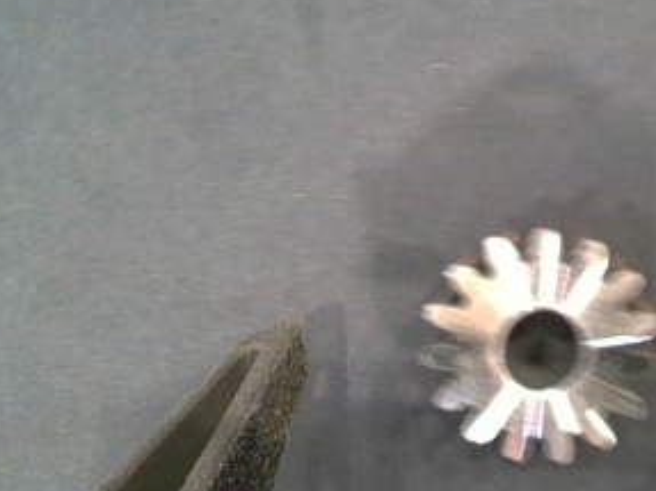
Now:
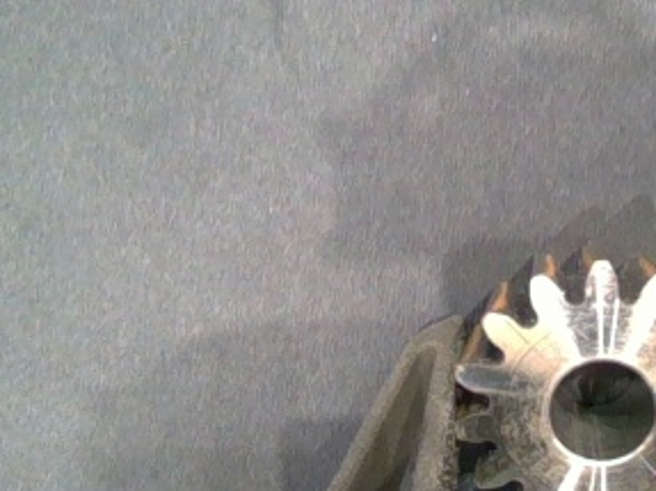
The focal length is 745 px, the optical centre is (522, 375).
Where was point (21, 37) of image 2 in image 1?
[106, 44]
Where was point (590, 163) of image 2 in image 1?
[559, 172]
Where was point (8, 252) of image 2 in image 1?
[75, 217]
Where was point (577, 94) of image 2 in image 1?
[551, 117]
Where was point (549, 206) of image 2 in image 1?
[525, 205]
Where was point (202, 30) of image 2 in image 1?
[253, 48]
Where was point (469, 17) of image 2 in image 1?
[468, 51]
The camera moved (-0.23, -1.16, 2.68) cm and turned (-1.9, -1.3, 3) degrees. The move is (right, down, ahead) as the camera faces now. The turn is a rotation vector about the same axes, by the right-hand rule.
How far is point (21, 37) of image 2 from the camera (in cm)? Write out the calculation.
In image 1: (106, 44)
Lens distortion: small
Without the rotation = (106, 44) rotated by (1.9, 1.3, -3) degrees = (105, 40)
Shift in x = 105 − 21 = 84 px
Pixels from centre = 105 − 522 = -417 px
Depth = (focal length × move right − pixels from centre × move ahead) ÷ shift = (745 × (-0.23) − (-417) × 2.68) ÷ 84 = (-171.35 − (-1117.56)) ÷ 84 = 946.21 ÷ 84 = 11.3 cm
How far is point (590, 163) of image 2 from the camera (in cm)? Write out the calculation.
In image 1: (559, 172)
Lens distortion: small
Without the rotation = (559, 172) rotated by (1.9, 1.3, -3) degrees = (565, 143)
Shift in x = 565 − 590 = -25 px
Pixels from centre = 565 − 522 = 43 px
Depth = (focal length × move right − pixels from centre × move ahead) ÷ shift = (745 × (-0.23) − 43 × 2.68) ÷ (-25) = (-171.35 − 115.24) ÷ (-25) = -286.59 ÷ (-25) = 11.5 cm
